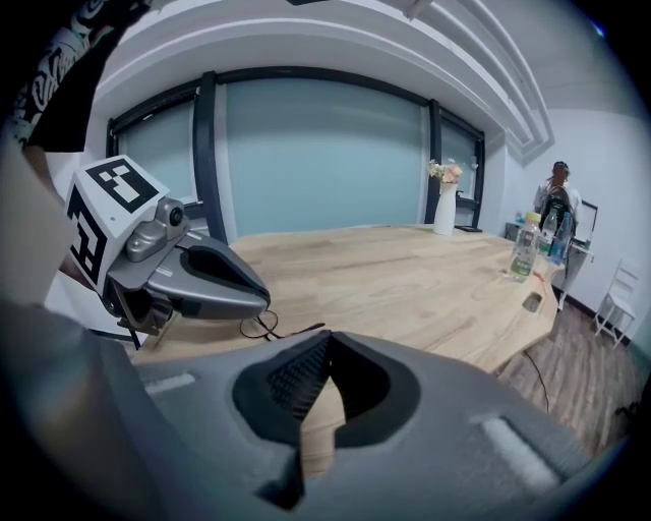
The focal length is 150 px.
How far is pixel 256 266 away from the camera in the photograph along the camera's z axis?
373 millimetres

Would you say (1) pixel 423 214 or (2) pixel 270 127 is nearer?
(2) pixel 270 127

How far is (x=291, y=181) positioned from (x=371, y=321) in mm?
995

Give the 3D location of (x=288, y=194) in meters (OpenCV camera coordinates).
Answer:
(-0.265, -0.427, 0.969)

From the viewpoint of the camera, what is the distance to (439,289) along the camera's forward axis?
25.8 centimetres

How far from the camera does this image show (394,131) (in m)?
0.941

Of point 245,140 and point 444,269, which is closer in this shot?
point 444,269

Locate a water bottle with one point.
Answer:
(524,248)

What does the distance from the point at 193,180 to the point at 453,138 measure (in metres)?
2.256

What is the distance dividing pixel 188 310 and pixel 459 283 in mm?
428

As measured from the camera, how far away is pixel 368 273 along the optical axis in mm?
328

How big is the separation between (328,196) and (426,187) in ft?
3.034

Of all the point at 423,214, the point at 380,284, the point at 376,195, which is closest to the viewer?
the point at 380,284

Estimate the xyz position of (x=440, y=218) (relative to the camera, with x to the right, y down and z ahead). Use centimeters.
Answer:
(52.2, -18.8, 61.2)

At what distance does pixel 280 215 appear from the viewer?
3.307 ft

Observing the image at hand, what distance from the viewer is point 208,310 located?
10.6cm

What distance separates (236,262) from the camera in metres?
0.158

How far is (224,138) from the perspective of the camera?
0.719 m

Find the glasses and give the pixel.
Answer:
(268,325)
